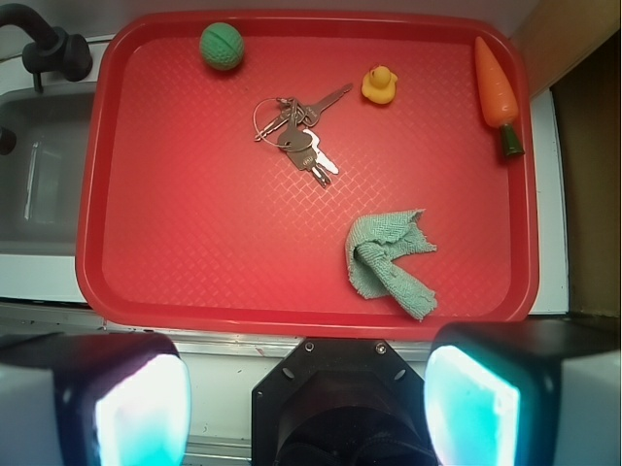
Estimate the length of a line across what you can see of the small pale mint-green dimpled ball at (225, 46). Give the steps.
True size: about 4.3 cm
Edges: (199, 46), (244, 46)
Size in the image = 244 - 199 = 45 px
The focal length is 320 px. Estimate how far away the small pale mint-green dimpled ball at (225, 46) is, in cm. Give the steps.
Depth = focal length * true size / size in the image = 320 * 4.3 / 45 = 30.6 cm
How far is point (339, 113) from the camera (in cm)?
31.3
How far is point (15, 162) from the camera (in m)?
0.329
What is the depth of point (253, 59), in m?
0.320
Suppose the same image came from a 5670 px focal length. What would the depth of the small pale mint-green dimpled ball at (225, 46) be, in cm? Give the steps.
Depth = focal length * true size / size in the image = 5670 * 4.3 / 45 = 541.8 cm
